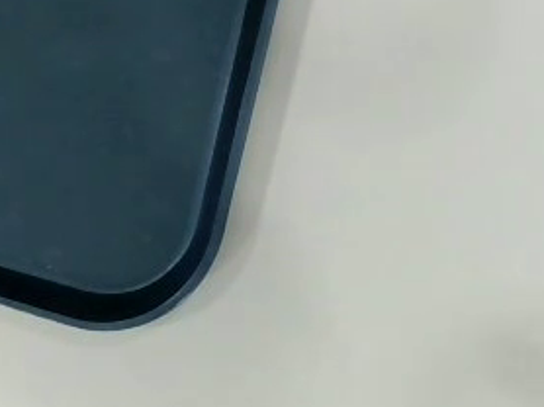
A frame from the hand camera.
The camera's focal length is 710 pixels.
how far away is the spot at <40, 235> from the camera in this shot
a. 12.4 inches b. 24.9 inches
a
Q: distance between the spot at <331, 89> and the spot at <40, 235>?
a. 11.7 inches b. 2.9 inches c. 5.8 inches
c
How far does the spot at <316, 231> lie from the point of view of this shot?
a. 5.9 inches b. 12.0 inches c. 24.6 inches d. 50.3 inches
b
